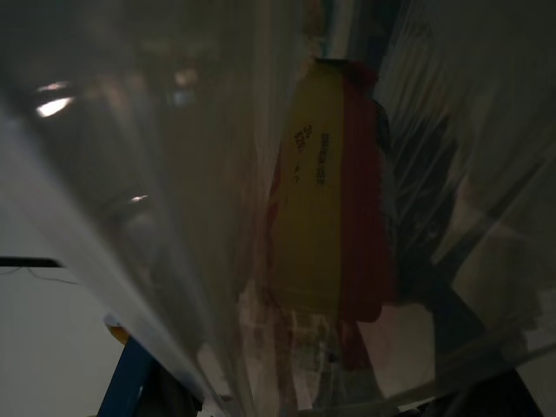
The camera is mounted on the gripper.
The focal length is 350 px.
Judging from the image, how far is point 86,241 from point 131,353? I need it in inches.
5.0
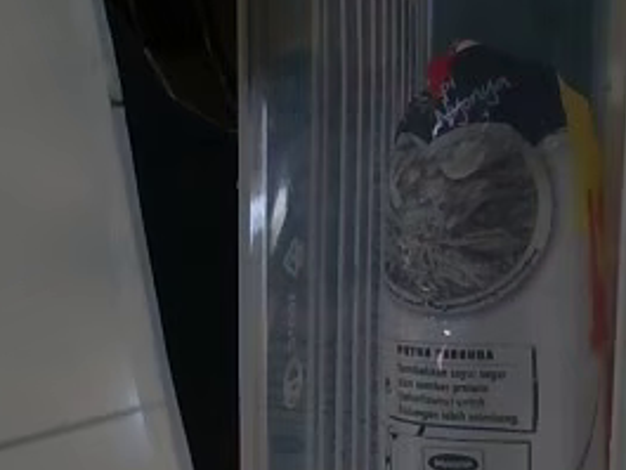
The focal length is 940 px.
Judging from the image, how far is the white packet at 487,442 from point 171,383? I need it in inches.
25.0
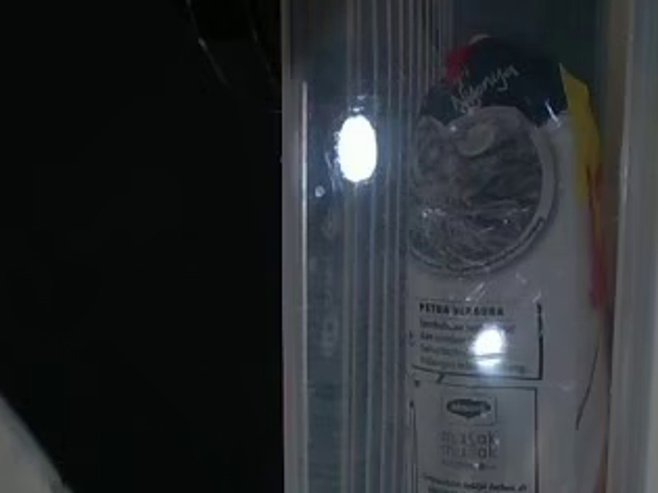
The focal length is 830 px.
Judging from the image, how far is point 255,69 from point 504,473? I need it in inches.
2.7
